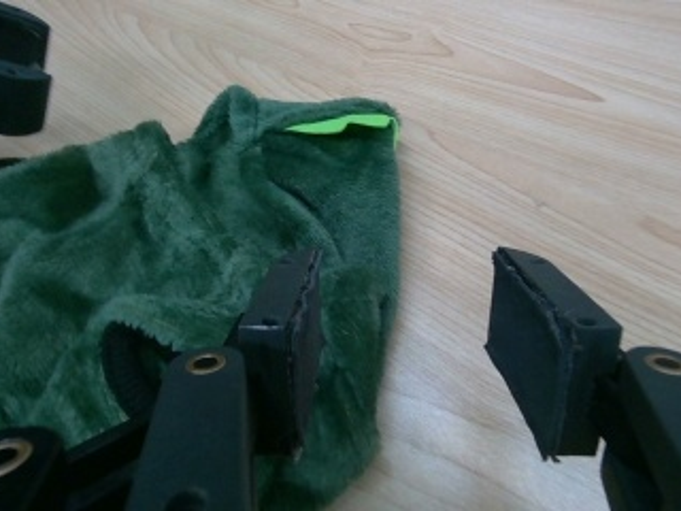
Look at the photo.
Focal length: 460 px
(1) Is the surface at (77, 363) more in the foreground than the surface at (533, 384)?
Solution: No
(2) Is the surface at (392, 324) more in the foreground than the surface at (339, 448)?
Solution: No
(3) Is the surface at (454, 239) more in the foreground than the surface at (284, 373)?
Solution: No
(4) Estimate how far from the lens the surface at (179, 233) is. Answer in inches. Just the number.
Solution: 6.6
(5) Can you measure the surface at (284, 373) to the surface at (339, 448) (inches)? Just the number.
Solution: 2.0
